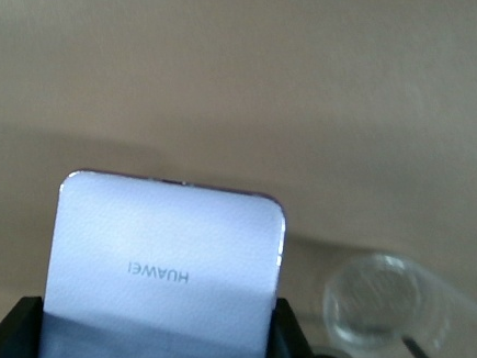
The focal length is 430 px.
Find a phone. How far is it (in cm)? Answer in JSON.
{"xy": [162, 278], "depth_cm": 13.6}
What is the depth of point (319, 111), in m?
0.208
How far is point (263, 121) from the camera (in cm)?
20.9
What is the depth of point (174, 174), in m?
0.215
